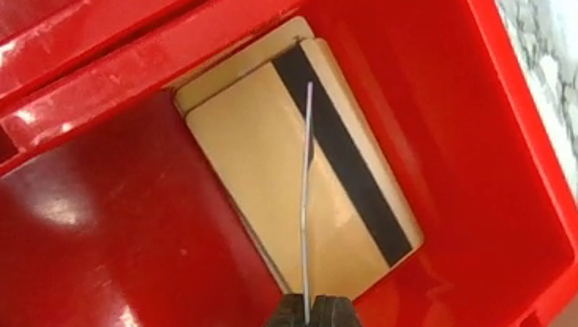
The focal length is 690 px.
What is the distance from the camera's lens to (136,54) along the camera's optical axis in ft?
0.46

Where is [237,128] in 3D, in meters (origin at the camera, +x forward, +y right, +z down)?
(0.226, -0.016, -0.011)

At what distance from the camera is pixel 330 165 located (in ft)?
0.79

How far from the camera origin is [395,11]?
20.1 cm

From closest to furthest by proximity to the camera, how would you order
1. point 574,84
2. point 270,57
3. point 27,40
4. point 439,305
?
point 27,40, point 439,305, point 270,57, point 574,84

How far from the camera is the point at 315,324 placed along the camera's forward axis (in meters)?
0.12

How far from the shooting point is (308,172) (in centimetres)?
23.6

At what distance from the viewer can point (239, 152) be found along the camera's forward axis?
0.743 feet

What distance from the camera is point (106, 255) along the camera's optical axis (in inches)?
8.36

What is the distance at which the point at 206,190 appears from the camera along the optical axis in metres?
0.23

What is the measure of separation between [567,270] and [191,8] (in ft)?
0.41

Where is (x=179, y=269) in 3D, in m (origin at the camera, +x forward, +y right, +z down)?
(0.222, -0.035, 0.034)

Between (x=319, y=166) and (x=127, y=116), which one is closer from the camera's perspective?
(x=127, y=116)

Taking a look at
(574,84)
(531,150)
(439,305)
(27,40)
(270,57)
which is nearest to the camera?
(27,40)

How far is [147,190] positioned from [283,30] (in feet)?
0.23

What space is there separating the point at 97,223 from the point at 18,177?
26 millimetres

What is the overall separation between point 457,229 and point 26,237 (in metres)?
0.14

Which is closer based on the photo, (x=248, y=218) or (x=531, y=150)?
(x=531, y=150)

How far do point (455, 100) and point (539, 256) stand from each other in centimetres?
5.4

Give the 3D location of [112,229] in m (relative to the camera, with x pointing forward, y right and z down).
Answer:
(0.214, -0.053, 0.021)

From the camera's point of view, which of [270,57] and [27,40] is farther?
[270,57]

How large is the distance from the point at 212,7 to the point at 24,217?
0.10 meters

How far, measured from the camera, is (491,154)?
20.2 cm
